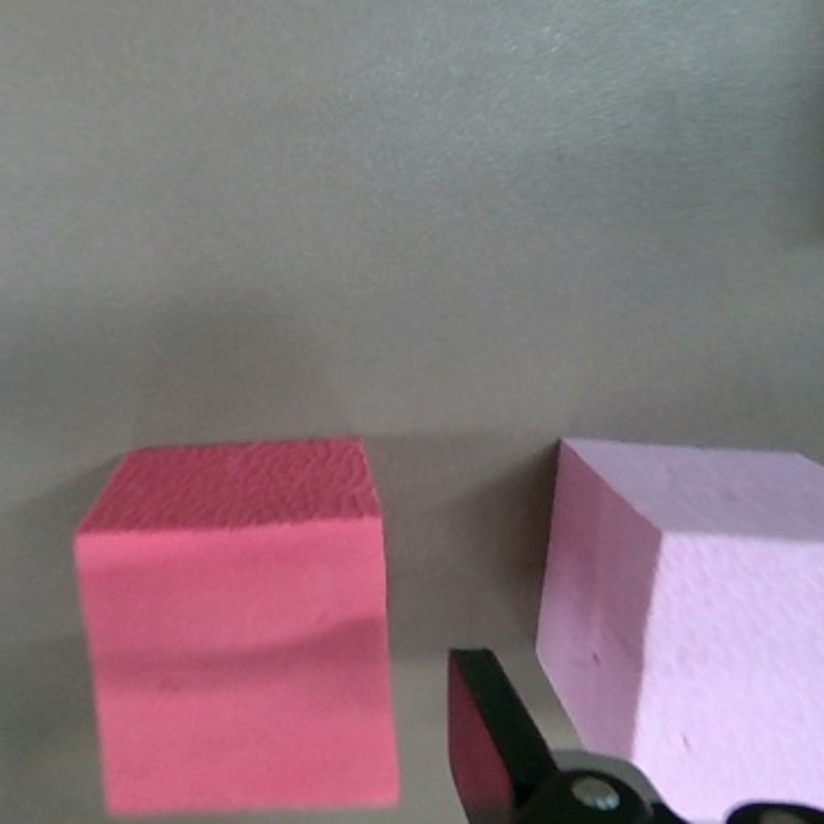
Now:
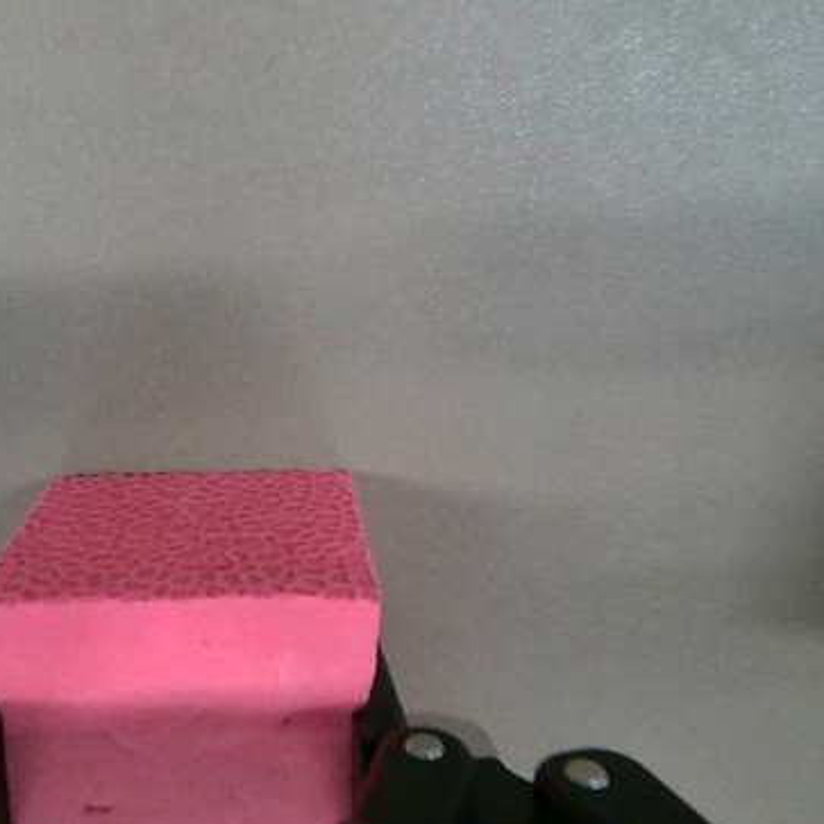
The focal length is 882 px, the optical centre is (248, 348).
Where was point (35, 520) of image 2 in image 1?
moved
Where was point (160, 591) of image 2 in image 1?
moved
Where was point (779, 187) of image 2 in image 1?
[362, 409]
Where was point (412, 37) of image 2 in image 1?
[70, 349]
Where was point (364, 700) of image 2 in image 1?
on the gripper
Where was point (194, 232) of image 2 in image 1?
out of view
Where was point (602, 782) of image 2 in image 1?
on the gripper
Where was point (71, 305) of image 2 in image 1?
out of view
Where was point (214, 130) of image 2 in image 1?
out of view
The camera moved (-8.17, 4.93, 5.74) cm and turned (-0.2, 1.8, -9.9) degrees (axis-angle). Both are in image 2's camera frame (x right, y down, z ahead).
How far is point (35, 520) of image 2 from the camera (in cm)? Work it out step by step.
Match in image 1: it moved, so can't triangulate
Estimated depth ≈ 15.0 cm
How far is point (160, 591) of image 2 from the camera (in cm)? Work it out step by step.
Match in image 1: it moved, so can't triangulate
Estimated depth ≈ 12.0 cm
